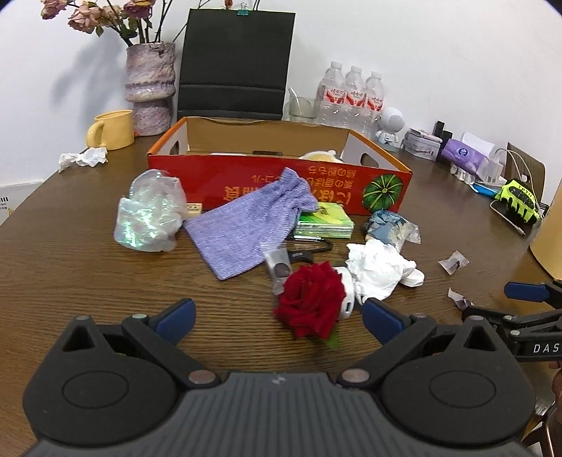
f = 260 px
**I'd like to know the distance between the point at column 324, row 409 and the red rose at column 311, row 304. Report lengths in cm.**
about 12.2 cm

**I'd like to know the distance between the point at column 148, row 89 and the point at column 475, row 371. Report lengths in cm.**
about 68.1 cm

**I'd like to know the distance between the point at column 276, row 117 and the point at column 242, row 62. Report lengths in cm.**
about 16.1 cm

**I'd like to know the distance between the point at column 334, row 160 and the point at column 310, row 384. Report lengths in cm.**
about 31.8 cm

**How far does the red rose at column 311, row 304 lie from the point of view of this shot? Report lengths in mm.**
about 168 mm

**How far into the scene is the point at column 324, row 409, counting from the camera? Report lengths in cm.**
about 4.8 cm

